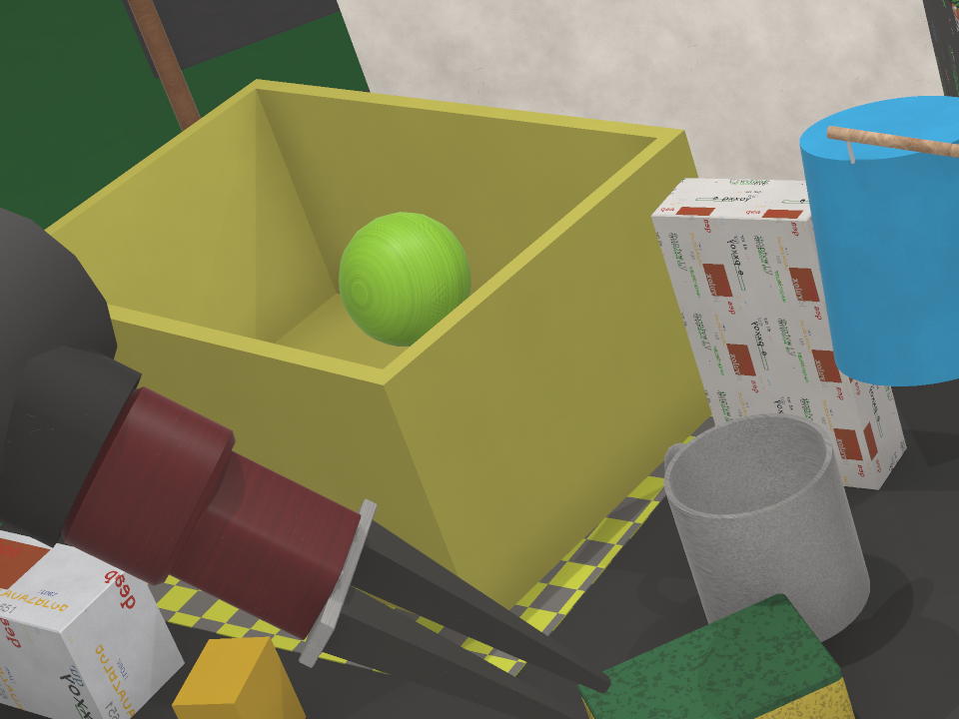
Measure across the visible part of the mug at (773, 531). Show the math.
True size ≈ 8.6 cm
Edge pixels: (686, 556), (849, 510)
Size in pixels = √((849 − 686)² + (556 − 510)²) = 169 px
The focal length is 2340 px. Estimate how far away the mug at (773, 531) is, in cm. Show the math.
Distance = focal length × true size / size in pixels = 2340 × 8.6 / 169 = 119.1 cm
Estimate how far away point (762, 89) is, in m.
1.87
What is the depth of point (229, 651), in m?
1.24
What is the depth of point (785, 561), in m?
1.16
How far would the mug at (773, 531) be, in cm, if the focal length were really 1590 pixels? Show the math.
Distance = focal length × true size / size in pixels = 1590 × 8.6 / 169 = 80.9 cm
